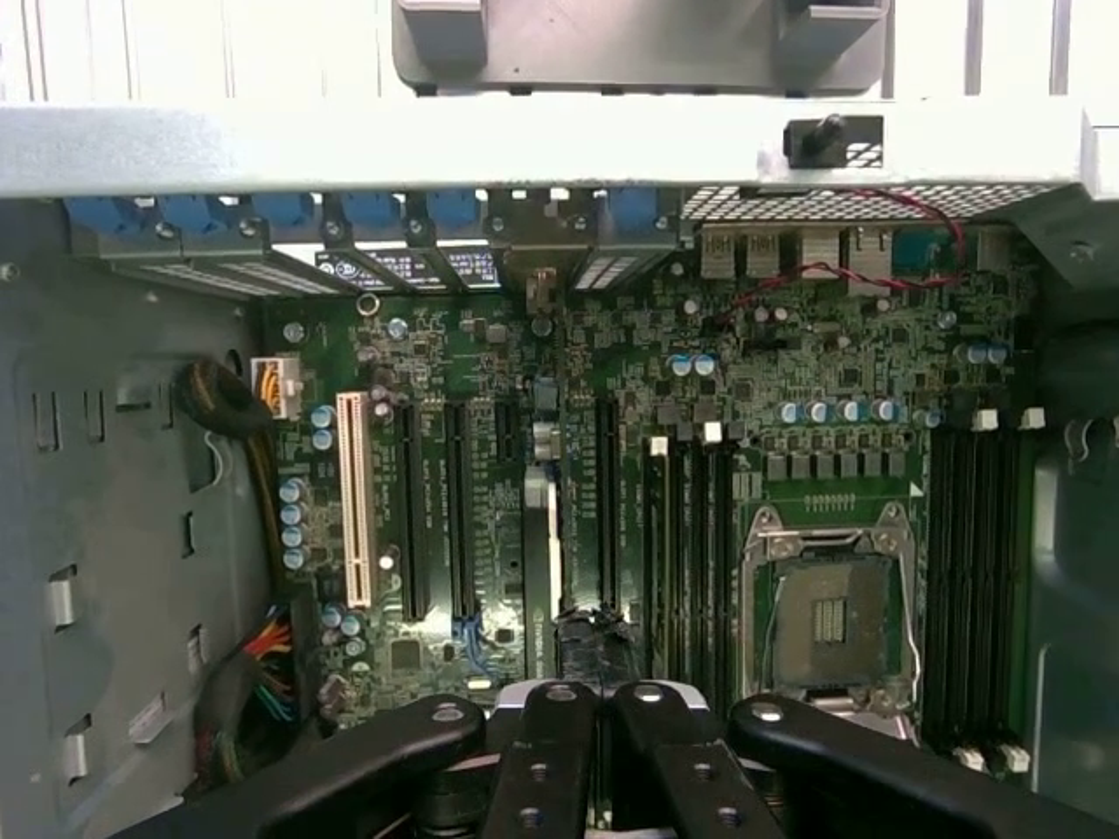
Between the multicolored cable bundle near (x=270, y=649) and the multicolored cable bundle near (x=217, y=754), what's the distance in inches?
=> 1.6 inches
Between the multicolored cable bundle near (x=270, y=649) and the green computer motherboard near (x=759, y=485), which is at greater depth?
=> The green computer motherboard
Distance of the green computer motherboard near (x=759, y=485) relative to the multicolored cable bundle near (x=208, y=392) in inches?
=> 8.3 inches
